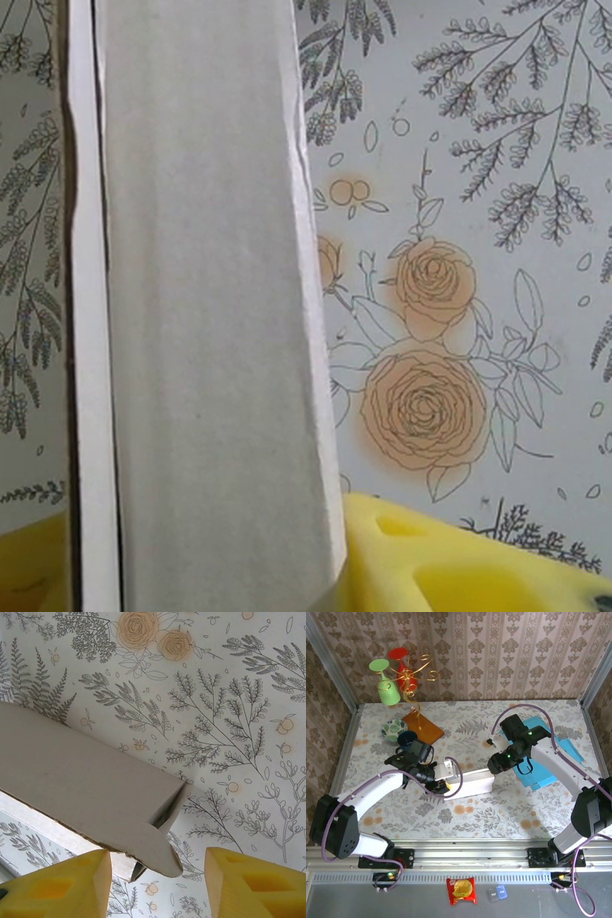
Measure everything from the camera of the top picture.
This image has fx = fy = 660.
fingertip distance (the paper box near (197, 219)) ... 46 mm
